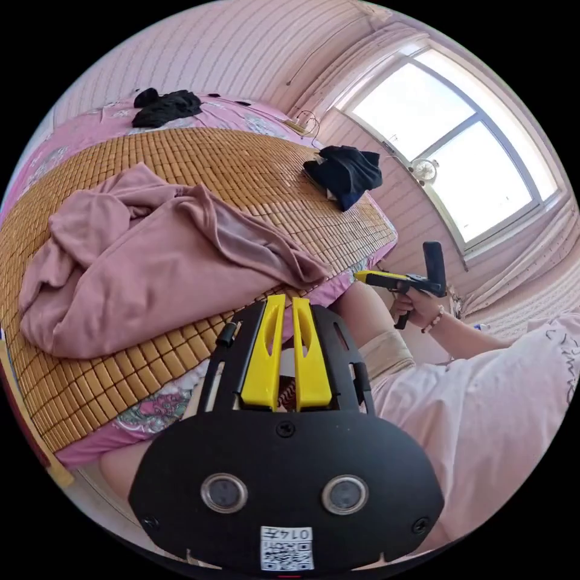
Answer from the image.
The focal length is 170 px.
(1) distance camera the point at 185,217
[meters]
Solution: Around 0.291 m.
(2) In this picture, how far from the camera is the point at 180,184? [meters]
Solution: Around 0.340 m.
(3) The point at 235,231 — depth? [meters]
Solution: Around 0.357 m.
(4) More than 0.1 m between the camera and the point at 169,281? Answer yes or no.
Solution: Yes.
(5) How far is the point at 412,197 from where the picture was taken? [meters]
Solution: Around 1.348 m.
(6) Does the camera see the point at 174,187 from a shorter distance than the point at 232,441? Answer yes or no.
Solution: No.
